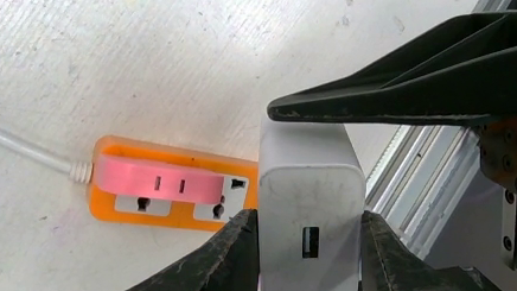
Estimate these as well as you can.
If I tell someone to run a cable straight from the camera to one object, which needs more cable, the white plug adapter or the pink plug?
A. the white plug adapter
B. the pink plug
B
Which side of the gripper, right or left, faces away from the pink plug in the camera image?
A. right
B. left
A
Would the left-right distance between the pink plug and the white plug adapter start shrinking if the pink plug rolled toward the right of the picture?
A. no
B. yes
B
